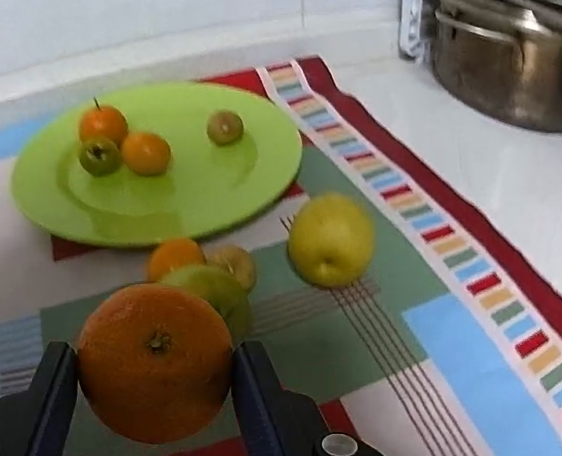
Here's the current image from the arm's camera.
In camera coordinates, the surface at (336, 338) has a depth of 25.0 cm.
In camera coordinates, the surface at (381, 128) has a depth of 41.7 cm.
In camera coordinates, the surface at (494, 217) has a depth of 33.2 cm.
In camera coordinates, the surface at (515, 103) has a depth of 42.2 cm.
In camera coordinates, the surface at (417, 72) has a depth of 52.5 cm.
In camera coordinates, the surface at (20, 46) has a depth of 37.1 cm.
